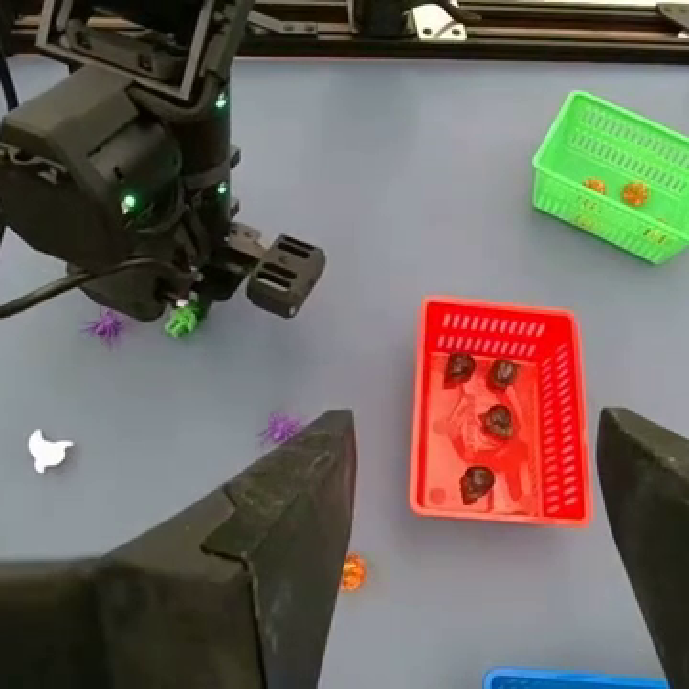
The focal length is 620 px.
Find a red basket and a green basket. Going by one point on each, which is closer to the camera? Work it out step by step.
Red basket: pixel (502, 406), depth ≈ 45.8 cm
Green basket: pixel (628, 173), depth ≈ 59.1 cm
Depths: 45.8 < 59.1
Answer: red basket
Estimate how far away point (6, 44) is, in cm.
57.1
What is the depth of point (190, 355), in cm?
46.1
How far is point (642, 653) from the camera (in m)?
0.40
